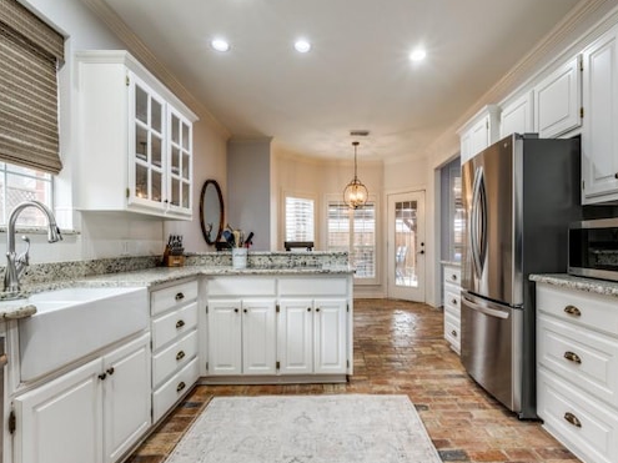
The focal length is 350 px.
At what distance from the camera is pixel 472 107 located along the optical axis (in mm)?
4163

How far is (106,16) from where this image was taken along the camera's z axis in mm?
2668

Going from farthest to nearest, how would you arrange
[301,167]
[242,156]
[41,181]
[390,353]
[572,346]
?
1. [301,167]
2. [242,156]
3. [390,353]
4. [41,181]
5. [572,346]

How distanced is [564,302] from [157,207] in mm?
2772

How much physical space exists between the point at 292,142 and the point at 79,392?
16.1 feet

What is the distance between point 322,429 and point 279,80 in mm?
3194

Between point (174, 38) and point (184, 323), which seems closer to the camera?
point (184, 323)

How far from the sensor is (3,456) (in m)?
1.17

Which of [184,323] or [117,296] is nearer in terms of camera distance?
[117,296]

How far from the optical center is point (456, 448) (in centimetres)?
182

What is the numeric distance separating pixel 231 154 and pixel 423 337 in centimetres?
392

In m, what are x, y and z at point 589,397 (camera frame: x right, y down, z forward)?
(1.40, 0.83, 1.60)

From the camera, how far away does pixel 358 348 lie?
11.9ft

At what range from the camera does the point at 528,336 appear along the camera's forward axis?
2.07 m

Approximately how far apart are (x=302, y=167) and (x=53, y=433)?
19.2ft

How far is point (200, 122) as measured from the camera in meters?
4.47

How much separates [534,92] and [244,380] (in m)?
3.12

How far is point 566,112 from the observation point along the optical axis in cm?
216

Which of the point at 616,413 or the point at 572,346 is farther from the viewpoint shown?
the point at 572,346

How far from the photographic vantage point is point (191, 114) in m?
3.34

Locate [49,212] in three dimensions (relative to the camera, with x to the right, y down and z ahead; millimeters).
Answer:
(-1153, -80, 1662)

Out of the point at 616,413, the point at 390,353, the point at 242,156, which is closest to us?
the point at 616,413

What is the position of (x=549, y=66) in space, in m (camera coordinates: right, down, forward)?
(1.70, -1.16, 2.36)
